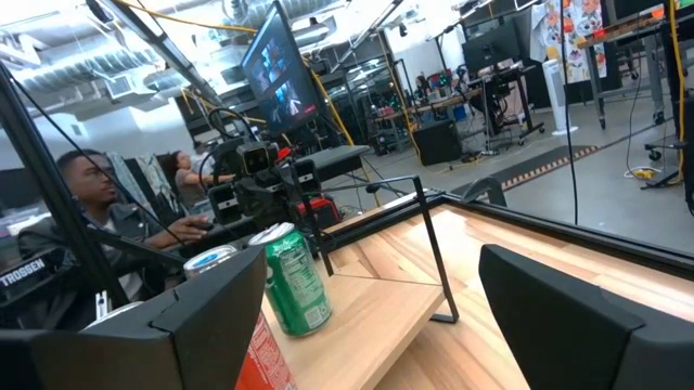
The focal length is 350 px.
Input: how far to the green can at <295, 291> from the fingertips
I need it in cm.
Output: The fingertips are 29.6 cm from the green can at <295, 291>.
Input: how far to the adjacent can at <261, 353> from the fingertips
I need it in cm.
Output: The fingertips are 21.4 cm from the adjacent can at <261, 353>.
